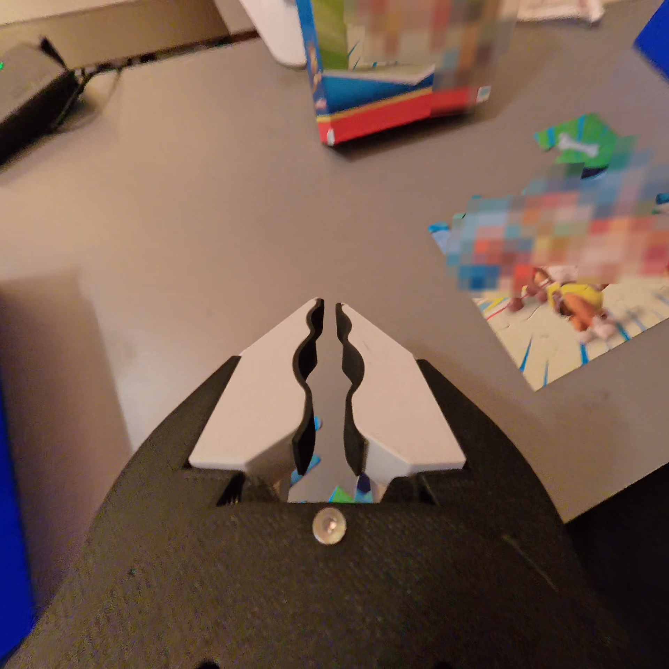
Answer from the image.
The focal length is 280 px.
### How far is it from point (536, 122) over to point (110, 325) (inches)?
About 19.2 inches, straight-line.

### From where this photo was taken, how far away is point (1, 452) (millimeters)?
About 199 millimeters.

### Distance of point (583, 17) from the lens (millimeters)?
About 365 millimeters from the camera.

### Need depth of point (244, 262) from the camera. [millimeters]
It's roughly 257 millimeters from the lens.

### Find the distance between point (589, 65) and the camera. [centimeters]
Approximately 35.2 centimeters.

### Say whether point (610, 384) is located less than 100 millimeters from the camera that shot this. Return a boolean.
False

